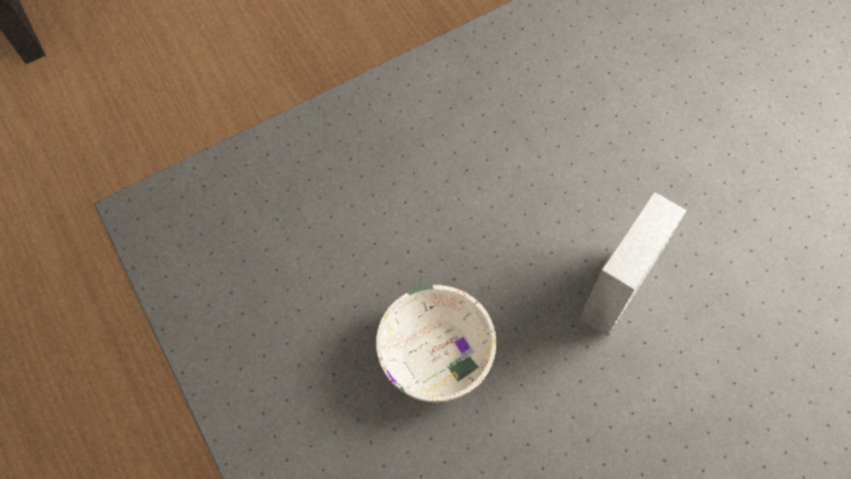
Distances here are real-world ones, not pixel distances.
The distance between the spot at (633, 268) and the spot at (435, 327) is 0.218 metres.
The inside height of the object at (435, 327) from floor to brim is 0.037 metres.
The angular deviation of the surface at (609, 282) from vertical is 1°.
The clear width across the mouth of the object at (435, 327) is 0.108 metres.
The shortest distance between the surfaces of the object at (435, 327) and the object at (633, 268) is 0.094 metres.
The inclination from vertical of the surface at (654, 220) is 90°.
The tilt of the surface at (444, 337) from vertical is 90°.
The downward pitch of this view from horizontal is 66°.
